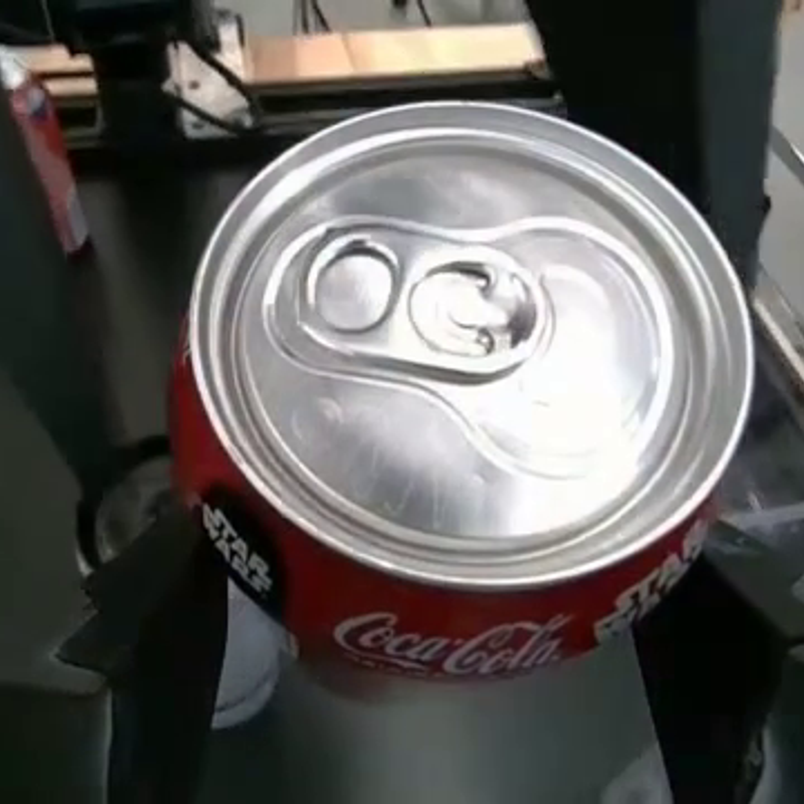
How wide is the red can at (463, 389) from the gripper's point of view (inches)? Just the number.
2.3
Tell me the distance from the camera to the red can at (463, 389). (in inches) Just the number.
2.7
